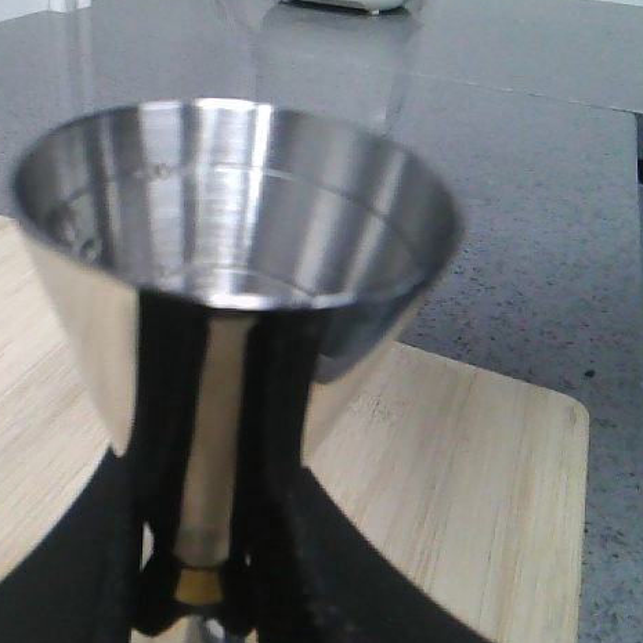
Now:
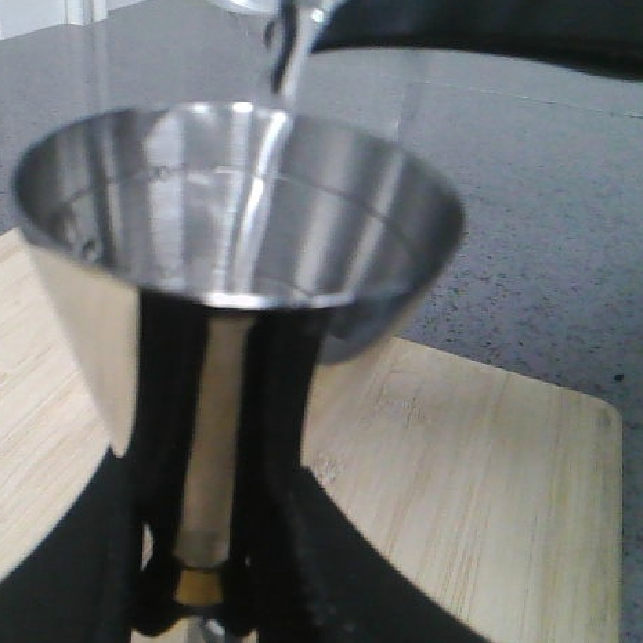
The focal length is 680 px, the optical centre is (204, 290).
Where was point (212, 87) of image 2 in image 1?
[198, 78]
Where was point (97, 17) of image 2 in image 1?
[80, 4]
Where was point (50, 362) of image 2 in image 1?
[10, 356]
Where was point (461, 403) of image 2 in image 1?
[427, 398]
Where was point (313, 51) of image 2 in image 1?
moved
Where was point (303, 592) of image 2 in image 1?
on the gripper
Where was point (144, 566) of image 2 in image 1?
on the gripper
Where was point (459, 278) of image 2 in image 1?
hidden
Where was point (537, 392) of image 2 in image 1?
[504, 388]
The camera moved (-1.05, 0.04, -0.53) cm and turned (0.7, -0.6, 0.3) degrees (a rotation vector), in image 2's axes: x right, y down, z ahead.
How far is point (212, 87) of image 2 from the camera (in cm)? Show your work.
Same point in image 1: (198, 78)
Lens distortion: small
Corrected for the turn = (198, 78) rotated by (-0.7, 0.6, -0.3) degrees = (204, 87)
Shift in x = 204 - 212 = -8 px, too small to triangulate
Estimated depth ≈ 63.1 cm
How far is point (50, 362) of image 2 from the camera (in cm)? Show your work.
Same point in image 1: (10, 356)
Lens distortion: small
Corrected for the turn = (10, 356) rotated by (-0.7, 0.6, -0.3) degrees = (18, 365)
Shift in x = 18 - 50 = -32 px
Pixels from centre = 18 - 204 = -186 px
Depth = (focal length × move right - pixels from centre × move ahead) / shift = (680 × (-1.05) - (-186) × (-0.53)) / (-32) = (-714 - 98.58) / (-32) = -812.58 / (-32) = 25.4 cm
